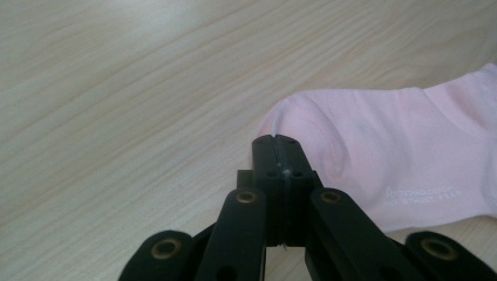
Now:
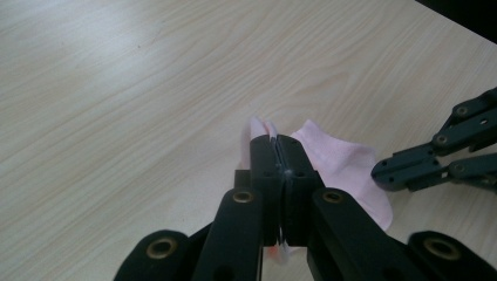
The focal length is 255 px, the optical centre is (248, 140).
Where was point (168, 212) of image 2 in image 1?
hidden
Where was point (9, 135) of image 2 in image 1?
[78, 67]
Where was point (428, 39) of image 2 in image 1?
out of view
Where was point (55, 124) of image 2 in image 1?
[128, 59]
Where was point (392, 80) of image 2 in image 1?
out of view
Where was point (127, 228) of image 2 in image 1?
[216, 196]
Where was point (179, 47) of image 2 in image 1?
out of view
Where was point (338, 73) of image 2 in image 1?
[471, 30]
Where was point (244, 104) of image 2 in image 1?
[353, 59]
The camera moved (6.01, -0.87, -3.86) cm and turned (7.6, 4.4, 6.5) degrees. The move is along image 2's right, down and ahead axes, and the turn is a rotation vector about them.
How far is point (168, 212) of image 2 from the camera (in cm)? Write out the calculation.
In image 1: hidden, so can't triangulate
Estimated depth ≈ 18.4 cm
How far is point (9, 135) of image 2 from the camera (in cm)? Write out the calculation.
In image 1: (78, 67)
Lens distortion: small
Without the rotation = (78, 67) rotated by (-7.6, -4.4, -6.5) degrees = (47, 121)
Shift in x = 47 − 9 = 38 px
Pixels from centre = 47 − 248 = -201 px
Depth = (focal length × move right − pixels from centre × move ahead) / shift = (255 × 6.01 − (-201) × (-3.86)) / 38 = (1532.55 − 775.86) / 38 = 756.69 / 38 = 19.9 cm
